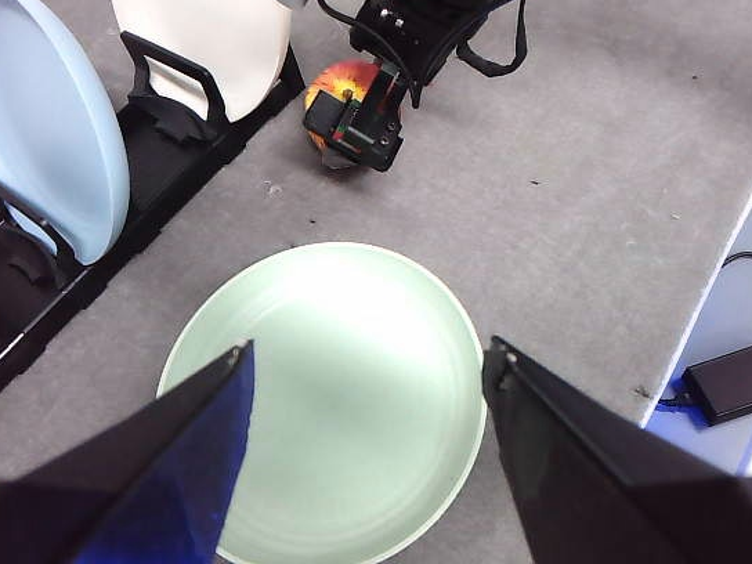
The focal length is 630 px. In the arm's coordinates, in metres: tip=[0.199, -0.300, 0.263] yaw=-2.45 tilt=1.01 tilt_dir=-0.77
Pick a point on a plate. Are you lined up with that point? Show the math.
Plate: at (33, 107)
Going straight down, the gripper lands: below the image
Offset right in the image ≈ -0.268 m
Offset up in the image ≈ 0.285 m
Image right, in the arm's axes = (cos(yaw), sin(yaw)) = (cos(-2.45), sin(-2.45)) = (-0.770, -0.638)
Image up, in the arm's axes = (-sin(yaw), cos(yaw)) = (0.638, -0.770)
Move = offset right * image right + offset up * image up = -0.268 * (-0.770, -0.638) + 0.285 * (0.638, -0.770) = (0.388, -0.048) m
Target = tip + move = (0.199, -0.300) + (0.388, -0.048) = (0.587, -0.348) m
Length of the move = sqrt(0.388^2 + (-0.048)^2) = 0.391 m
Lined up (within 0.02 m)? 0.391 >= 0.02, so no
